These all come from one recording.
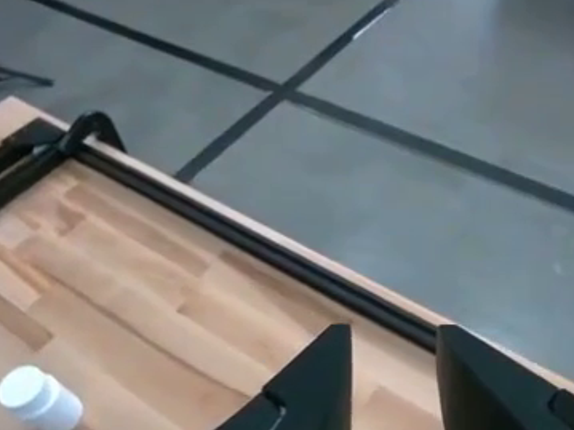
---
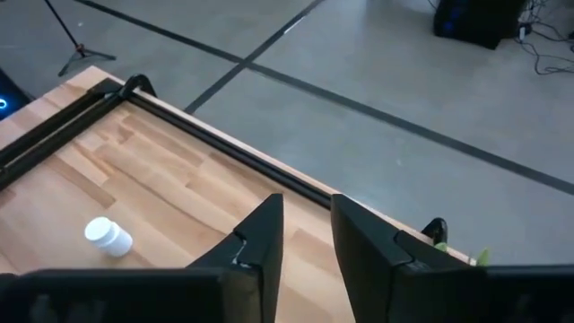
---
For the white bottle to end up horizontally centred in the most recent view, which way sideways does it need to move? Right
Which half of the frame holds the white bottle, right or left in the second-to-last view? Left
